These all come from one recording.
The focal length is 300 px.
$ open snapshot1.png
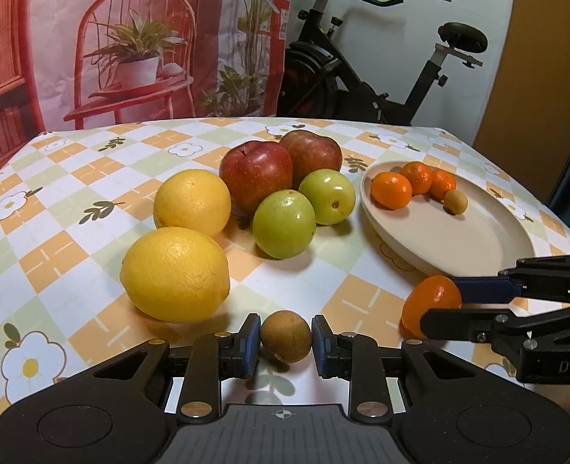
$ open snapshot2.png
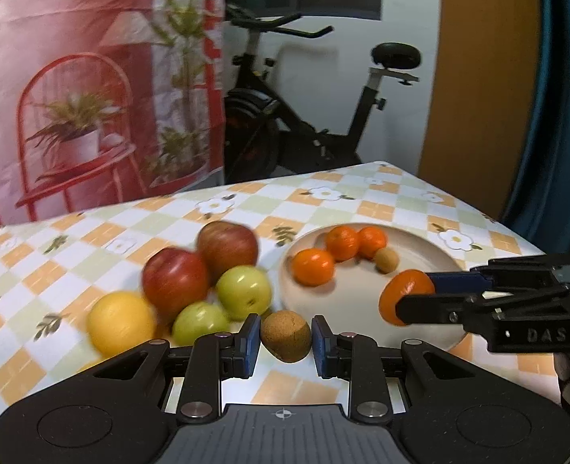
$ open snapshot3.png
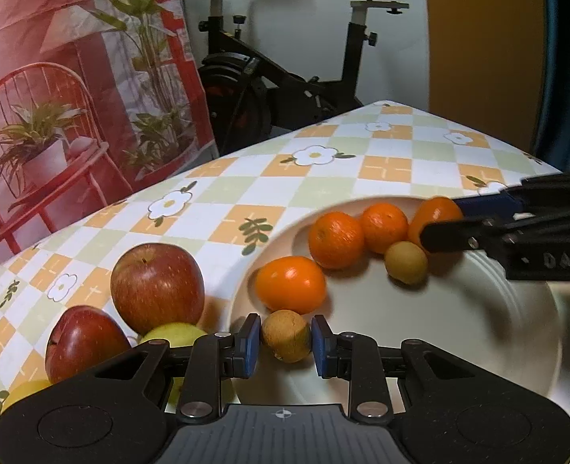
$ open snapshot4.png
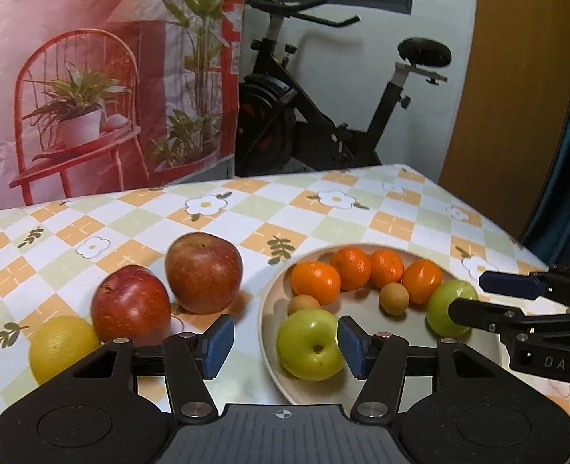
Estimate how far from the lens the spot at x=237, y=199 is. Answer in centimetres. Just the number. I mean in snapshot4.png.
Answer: 40.0
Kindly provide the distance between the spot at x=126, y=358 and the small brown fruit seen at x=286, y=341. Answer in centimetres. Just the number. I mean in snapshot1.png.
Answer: 8.2
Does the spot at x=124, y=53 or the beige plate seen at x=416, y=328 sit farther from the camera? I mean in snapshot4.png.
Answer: spot at x=124, y=53
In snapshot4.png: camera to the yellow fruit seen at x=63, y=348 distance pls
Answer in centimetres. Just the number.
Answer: 13.4
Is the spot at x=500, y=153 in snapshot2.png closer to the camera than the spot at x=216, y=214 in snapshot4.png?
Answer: no
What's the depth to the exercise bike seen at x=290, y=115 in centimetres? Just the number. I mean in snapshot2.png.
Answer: 127.7
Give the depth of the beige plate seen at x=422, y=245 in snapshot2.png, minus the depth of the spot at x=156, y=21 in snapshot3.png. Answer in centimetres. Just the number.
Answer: -48.5
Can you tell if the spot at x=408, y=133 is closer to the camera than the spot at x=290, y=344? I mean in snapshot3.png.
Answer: no
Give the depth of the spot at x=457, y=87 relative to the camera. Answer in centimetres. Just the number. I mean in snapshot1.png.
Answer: 113.4
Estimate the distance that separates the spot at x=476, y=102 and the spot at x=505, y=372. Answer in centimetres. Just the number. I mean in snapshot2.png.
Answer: 76.9
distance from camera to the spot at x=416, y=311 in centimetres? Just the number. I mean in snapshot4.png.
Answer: 24.1
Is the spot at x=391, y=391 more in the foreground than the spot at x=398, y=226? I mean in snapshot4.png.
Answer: yes
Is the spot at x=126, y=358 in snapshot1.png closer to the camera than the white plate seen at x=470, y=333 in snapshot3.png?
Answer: yes
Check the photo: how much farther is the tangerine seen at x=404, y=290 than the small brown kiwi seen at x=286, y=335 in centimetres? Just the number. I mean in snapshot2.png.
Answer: 3.9
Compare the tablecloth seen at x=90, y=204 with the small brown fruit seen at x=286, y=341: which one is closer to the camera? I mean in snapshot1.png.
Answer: small brown fruit
